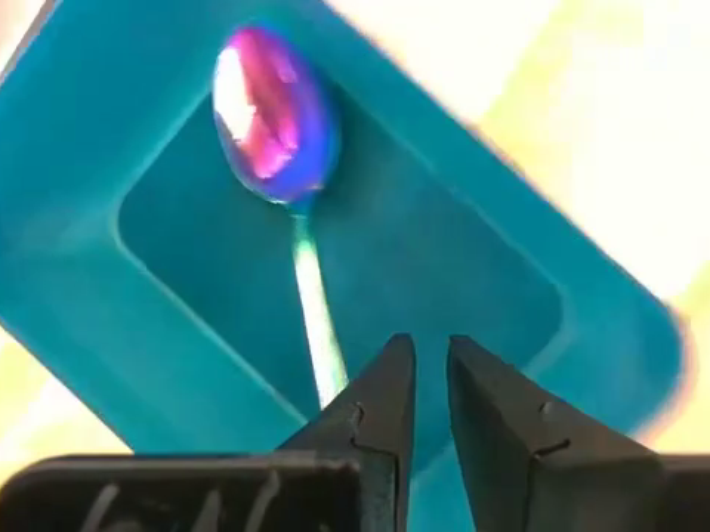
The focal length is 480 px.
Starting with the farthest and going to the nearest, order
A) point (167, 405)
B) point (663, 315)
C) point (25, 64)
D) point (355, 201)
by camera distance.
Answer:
point (355, 201) → point (167, 405) → point (25, 64) → point (663, 315)

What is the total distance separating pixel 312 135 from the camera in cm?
16.5

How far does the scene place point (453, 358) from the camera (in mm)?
95

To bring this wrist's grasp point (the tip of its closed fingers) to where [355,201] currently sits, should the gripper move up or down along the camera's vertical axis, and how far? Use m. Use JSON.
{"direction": "up", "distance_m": 0.045}

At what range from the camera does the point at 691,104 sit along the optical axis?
0.531 ft

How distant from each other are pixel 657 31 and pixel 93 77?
0.189 metres

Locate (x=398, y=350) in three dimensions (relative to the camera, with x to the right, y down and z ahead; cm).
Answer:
(0.9, 1.7, 9.5)

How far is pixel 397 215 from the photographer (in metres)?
0.183

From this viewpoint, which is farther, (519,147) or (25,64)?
(519,147)

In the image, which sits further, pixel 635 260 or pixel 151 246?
pixel 151 246

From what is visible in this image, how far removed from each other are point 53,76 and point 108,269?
0.076m

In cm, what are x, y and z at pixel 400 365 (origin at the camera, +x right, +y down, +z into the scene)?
(0.8, 1.8, 8.6)

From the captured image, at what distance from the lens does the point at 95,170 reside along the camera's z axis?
182 millimetres

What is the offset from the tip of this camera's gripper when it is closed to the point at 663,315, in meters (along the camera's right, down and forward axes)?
(0.056, -0.008, 0.000)

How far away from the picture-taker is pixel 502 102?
173 millimetres

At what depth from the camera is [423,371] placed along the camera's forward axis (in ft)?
0.615

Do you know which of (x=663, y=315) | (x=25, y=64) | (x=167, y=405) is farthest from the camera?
(x=167, y=405)

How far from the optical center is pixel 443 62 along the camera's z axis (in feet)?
0.576

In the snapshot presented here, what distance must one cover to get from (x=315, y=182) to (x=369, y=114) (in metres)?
0.033

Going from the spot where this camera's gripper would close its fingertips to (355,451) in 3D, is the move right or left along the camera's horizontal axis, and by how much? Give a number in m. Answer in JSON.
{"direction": "left", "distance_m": 0.017}

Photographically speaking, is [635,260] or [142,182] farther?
[142,182]

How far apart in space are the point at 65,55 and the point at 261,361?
0.121 m

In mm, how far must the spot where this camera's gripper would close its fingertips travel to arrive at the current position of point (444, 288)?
77

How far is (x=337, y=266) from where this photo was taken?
0.189 metres

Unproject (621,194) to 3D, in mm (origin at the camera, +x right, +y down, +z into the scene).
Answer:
(98, -26, 168)

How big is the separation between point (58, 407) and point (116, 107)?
0.133 metres

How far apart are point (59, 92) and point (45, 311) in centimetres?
6.6
